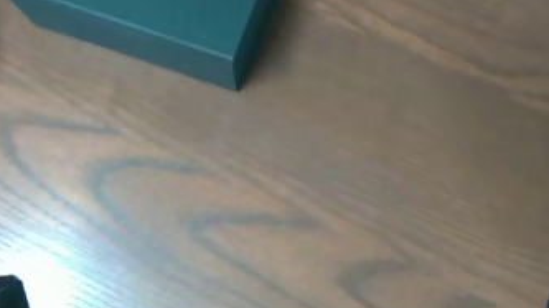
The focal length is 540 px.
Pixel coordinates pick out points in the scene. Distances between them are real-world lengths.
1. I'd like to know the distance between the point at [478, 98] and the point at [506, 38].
2.7 in.
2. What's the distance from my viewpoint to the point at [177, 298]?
17.6 in.
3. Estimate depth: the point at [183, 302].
17.6 in.
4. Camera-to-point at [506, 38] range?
19.7 in.
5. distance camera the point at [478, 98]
19.2 in.
